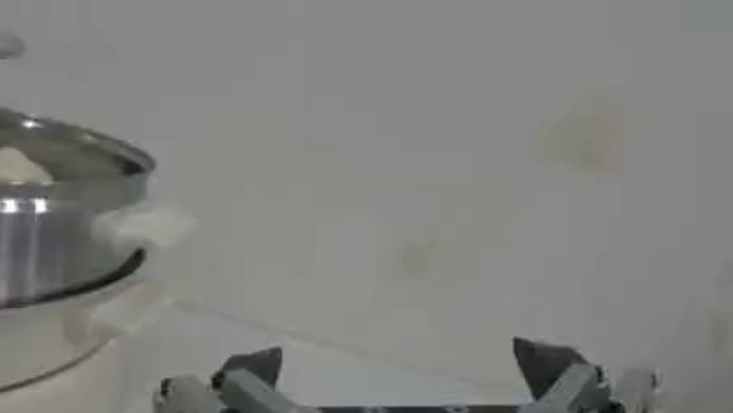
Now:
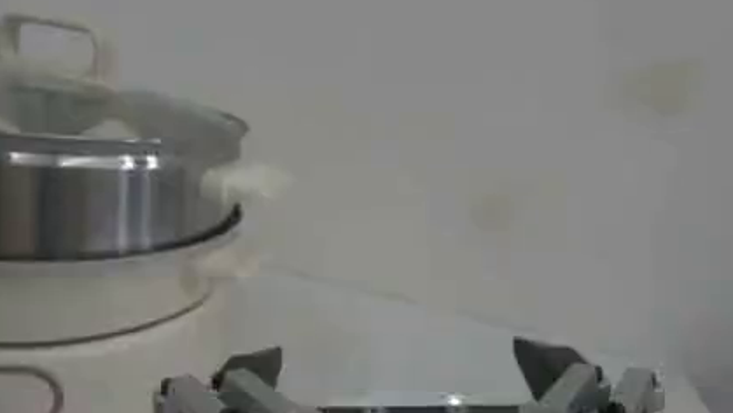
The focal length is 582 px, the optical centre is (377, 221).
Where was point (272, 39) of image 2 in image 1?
[199, 70]
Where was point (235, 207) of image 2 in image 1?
[136, 252]
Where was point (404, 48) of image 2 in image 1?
[335, 90]
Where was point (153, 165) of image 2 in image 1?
[41, 209]
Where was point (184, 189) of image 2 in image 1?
[75, 235]
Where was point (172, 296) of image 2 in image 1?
[56, 351]
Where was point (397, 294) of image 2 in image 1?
[317, 340]
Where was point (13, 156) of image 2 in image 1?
out of view
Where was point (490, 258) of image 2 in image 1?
[413, 305]
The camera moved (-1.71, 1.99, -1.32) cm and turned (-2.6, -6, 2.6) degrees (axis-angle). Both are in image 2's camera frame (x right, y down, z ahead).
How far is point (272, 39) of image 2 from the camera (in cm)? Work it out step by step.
Match in image 1: (199, 70)
Lens distortion: small
Without the rotation = (199, 70) rotated by (2.6, 6, -2.6) degrees = (255, 53)
Shift in x = 255 - 272 = -17 px
Pixels from centre = 255 - 377 = -122 px
Depth = (focal length * move right - pixels from centre * move ahead) / shift = (582 * (-1.71) - (-122) * (-1.32)) / (-17) = (-995.22 - 161.04) / (-17) = -1156.26 / (-17) = 68.0 cm
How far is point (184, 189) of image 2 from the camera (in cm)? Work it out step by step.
Match in image 1: (75, 235)
Lens distortion: small
Without the rotation = (75, 235) rotated by (2.6, 6, -2.6) degrees = (149, 220)
Shift in x = 149 - 184 = -35 px
Pixels from centre = 149 - 377 = -228 px
Depth = (focal length * move right - pixels from centre * move ahead) / shift = (582 * (-1.71) - (-228) * (-1.32)) / (-35) = (-995.22 - 300.96) / (-35) = -1296.18 / (-35) = 37.0 cm
